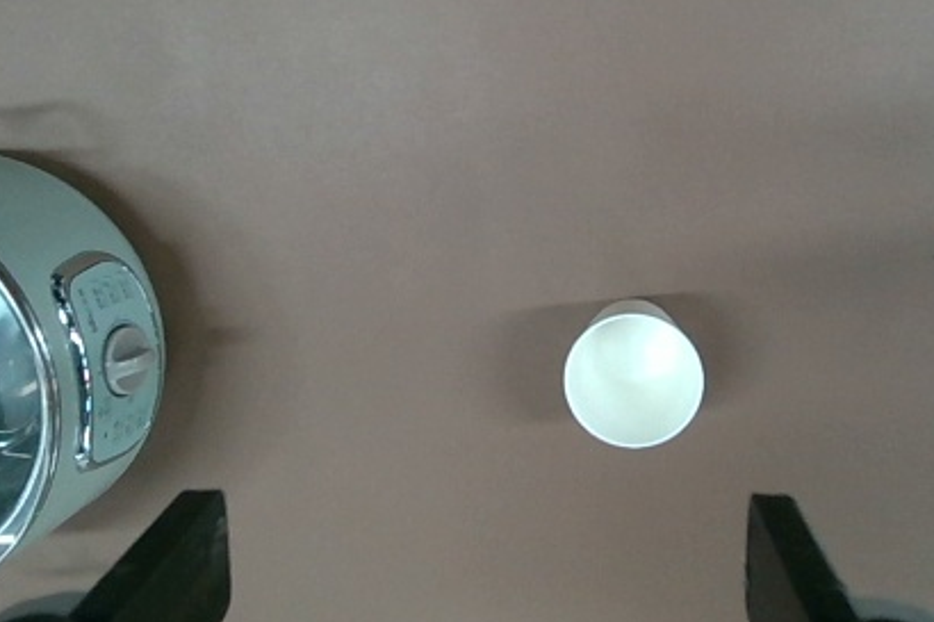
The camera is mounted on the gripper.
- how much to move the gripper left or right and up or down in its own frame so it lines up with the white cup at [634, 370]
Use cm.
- 6.3 cm to the right and 6.2 cm down
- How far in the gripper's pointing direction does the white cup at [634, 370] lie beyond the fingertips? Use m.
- ~0.345 m
